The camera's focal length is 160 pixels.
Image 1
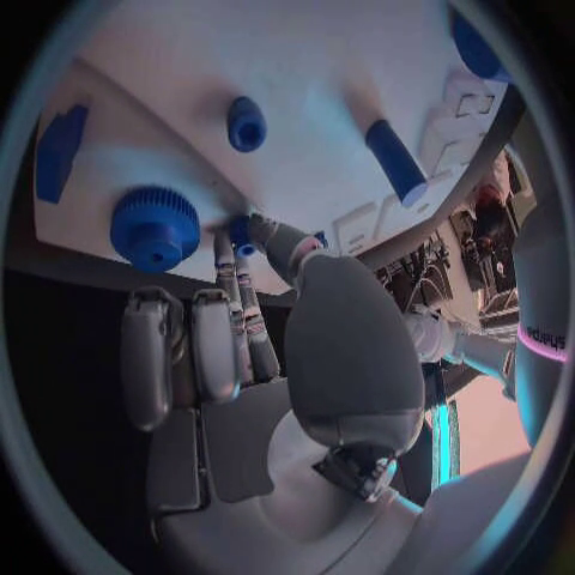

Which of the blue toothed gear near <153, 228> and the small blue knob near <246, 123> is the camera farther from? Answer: The blue toothed gear
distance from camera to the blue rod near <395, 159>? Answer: 2 in
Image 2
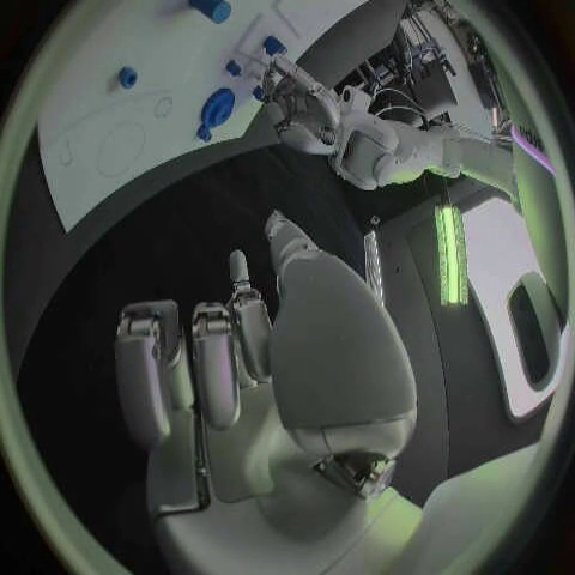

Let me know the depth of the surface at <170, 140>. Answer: 6 in
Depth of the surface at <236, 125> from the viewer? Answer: 11 in
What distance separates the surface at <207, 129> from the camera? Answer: 8 in
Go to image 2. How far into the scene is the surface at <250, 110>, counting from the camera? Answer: 10 in
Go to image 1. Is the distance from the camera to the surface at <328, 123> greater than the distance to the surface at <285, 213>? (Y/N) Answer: N
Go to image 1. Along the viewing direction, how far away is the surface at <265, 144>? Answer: 3 in
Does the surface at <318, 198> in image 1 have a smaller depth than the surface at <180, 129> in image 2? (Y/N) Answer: Y
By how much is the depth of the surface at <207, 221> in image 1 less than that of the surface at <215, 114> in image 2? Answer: 3 in
